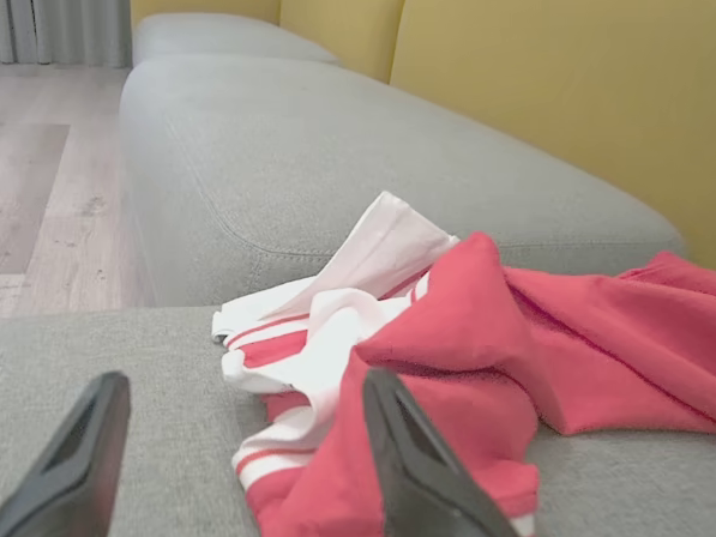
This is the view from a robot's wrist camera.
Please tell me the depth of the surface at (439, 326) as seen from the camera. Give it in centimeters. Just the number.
21.9
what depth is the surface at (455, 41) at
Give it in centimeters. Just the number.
132.9
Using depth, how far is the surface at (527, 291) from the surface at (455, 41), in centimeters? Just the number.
113.6
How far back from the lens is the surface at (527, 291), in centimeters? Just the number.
30.3
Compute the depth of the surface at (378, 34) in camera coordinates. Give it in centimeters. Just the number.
165.8
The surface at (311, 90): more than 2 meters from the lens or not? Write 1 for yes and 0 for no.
0
